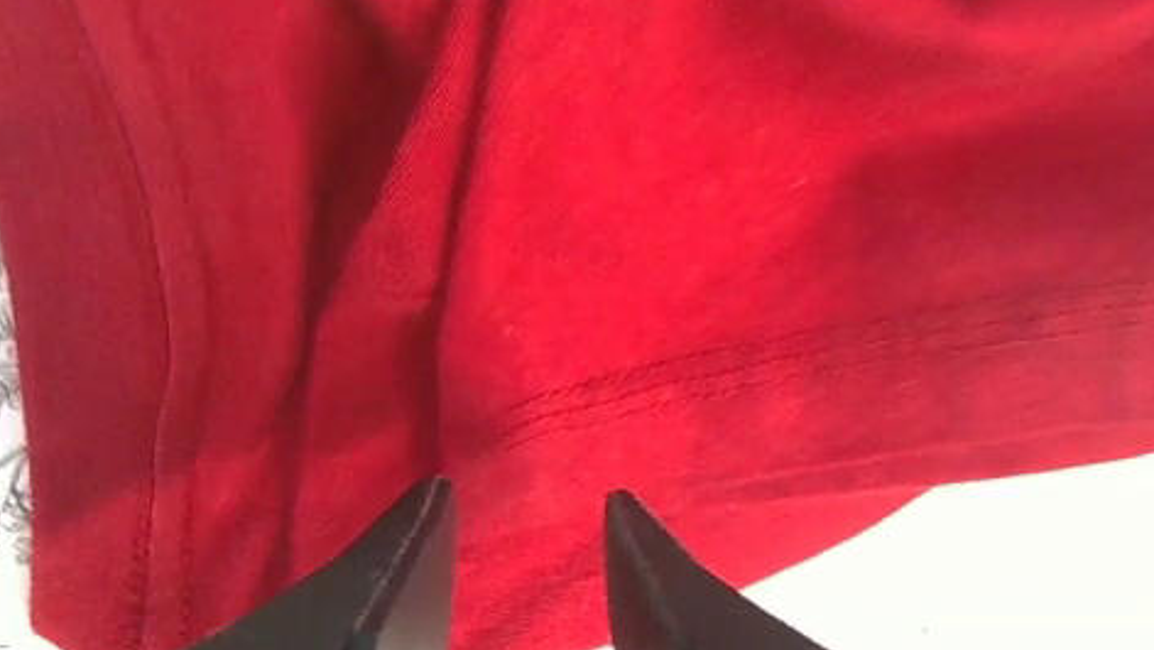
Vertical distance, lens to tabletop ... 135 millimeters
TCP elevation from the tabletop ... 34 millimeters
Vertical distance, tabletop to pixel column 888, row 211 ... 18 millimeters
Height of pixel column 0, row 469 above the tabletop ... 0 millimeters
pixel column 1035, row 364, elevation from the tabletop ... 41 millimeters
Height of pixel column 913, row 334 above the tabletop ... 30 millimeters
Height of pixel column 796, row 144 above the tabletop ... 16 millimeters
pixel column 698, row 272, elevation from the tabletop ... 15 millimeters
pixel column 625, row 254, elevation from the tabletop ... 15 millimeters
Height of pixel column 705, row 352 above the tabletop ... 17 millimeters
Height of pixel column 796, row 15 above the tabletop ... 21 millimeters
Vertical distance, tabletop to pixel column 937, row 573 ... 0 millimeters
